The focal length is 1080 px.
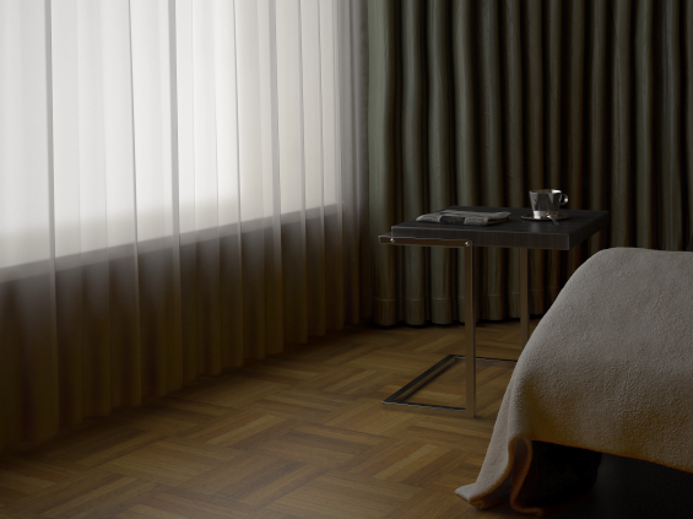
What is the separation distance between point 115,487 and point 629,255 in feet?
4.33

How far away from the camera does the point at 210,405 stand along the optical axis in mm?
3250

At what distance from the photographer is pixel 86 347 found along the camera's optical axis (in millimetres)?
3026

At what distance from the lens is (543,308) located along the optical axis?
4173 mm

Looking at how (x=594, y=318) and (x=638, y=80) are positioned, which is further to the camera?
(x=638, y=80)

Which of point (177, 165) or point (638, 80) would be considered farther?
point (638, 80)

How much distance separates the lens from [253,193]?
350 centimetres

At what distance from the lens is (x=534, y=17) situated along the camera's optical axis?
397cm

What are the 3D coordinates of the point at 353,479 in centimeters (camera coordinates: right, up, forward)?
(2, -51, 264)

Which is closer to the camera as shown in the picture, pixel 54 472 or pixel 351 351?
pixel 54 472

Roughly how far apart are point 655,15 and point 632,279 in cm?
204

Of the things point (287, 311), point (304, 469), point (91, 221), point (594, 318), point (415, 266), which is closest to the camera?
point (594, 318)

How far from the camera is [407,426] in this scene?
9.82 ft

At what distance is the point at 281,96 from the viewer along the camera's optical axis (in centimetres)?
362

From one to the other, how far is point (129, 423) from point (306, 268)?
0.87 m

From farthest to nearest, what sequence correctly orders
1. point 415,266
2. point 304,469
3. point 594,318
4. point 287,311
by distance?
point 415,266 → point 287,311 → point 304,469 → point 594,318

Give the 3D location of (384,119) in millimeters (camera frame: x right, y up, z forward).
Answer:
(138, 509, 3934)

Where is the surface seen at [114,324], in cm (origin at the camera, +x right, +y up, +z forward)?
(-63, -17, 310)

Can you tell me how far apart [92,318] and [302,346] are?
1.02 meters

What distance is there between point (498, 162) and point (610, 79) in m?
0.61

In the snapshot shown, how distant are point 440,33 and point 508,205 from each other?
27.6 inches

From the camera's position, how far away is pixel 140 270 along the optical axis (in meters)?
3.17

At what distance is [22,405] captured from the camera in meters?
2.87
